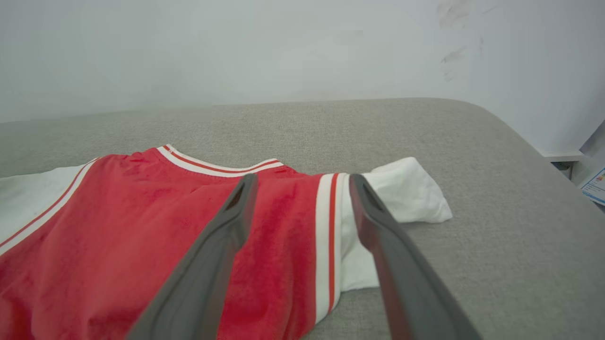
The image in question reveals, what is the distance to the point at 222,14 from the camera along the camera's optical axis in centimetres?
43.8

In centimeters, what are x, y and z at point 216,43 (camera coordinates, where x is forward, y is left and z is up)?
(47.2, 17.7, 25.9)

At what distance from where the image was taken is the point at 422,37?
0.463 metres

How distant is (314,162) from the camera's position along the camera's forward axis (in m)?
0.261

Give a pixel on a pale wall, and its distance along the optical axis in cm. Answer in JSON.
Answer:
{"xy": [236, 47], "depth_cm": 47.7}

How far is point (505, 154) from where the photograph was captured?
0.896 feet

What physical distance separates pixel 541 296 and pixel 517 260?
28 mm

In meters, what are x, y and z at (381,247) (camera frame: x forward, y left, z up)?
(0.076, -0.026, -0.026)

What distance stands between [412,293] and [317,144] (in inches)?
9.28

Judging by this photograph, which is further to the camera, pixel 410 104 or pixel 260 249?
pixel 410 104

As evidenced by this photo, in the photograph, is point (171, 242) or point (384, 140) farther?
point (384, 140)

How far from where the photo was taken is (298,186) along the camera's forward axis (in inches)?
6.53

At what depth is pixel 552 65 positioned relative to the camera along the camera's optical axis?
0.489 m

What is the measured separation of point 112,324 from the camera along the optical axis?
0.420 feet

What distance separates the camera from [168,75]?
513 mm

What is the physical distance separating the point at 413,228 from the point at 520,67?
0.571 meters

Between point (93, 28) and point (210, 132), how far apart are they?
406 mm

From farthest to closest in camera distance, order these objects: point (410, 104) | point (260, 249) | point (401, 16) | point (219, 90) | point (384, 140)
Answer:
point (219, 90) → point (401, 16) → point (410, 104) → point (384, 140) → point (260, 249)
